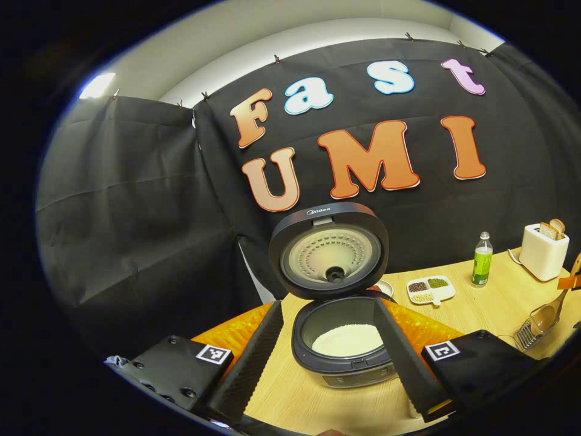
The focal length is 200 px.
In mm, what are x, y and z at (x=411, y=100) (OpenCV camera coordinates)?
(449, -536, 518)

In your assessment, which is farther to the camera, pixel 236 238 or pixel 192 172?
pixel 236 238

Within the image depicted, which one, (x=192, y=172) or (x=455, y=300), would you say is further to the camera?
(x=192, y=172)

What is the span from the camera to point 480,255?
364 mm

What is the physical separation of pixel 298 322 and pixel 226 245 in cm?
81.5

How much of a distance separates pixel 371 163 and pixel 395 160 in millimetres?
96

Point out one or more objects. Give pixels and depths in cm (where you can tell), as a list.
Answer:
- wire chopstick holder (528,336)
- rice cooker (347,357): 23.3 cm

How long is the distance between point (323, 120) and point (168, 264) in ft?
3.14

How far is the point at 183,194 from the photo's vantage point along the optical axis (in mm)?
892

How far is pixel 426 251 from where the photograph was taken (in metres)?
0.62

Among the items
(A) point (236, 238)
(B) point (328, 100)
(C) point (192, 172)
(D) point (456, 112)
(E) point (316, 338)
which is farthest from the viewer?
(A) point (236, 238)

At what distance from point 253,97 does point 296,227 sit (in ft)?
3.15

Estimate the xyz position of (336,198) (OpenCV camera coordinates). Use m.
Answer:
(0.186, -0.092, 0.774)

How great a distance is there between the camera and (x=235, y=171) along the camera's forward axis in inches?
41.10

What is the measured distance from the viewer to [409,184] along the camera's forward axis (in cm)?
61.1

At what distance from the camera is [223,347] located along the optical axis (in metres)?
0.08

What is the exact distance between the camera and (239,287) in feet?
3.59

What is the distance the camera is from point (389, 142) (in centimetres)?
60.9
